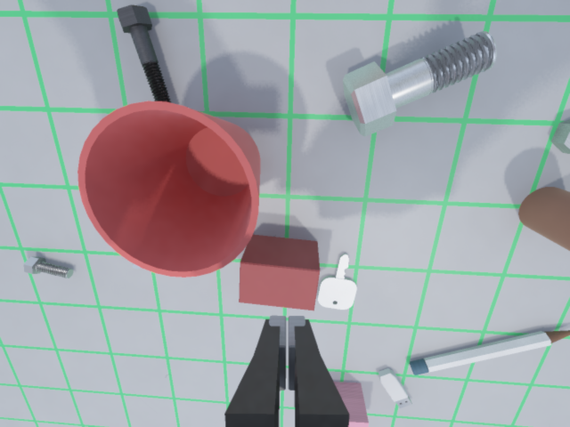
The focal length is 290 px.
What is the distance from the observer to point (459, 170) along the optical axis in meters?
0.188

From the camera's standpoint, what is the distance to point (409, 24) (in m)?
0.161

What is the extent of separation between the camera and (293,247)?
200 millimetres

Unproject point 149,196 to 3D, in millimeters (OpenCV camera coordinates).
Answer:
(-74, -9, 157)

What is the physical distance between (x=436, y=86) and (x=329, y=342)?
0.676 ft

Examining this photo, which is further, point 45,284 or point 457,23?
point 45,284

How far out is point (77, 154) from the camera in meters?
0.202

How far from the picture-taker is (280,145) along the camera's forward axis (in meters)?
0.190

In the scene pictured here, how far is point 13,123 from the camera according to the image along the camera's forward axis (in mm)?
197

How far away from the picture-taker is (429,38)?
163 millimetres

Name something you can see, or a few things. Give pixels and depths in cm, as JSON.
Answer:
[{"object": "bolt", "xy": [413, 80], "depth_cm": 14.9}, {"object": "cup", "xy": [171, 187], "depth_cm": 17.6}, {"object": "key", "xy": [337, 288], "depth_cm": 22.3}, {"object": "block", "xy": [280, 272], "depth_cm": 17.7}, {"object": "USB stick", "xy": [394, 388], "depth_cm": 25.1}, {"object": "pencil", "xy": [487, 351], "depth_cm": 22.9}]

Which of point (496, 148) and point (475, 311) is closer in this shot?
point (496, 148)

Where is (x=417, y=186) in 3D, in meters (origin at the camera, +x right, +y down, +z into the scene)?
(0.089, -0.018, 0.194)

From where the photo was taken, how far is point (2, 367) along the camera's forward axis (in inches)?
11.28

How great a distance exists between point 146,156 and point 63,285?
0.568 ft

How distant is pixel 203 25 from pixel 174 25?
1.8cm

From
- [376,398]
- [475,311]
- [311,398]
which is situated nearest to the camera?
[311,398]

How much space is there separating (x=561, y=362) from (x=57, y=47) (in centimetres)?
43.8
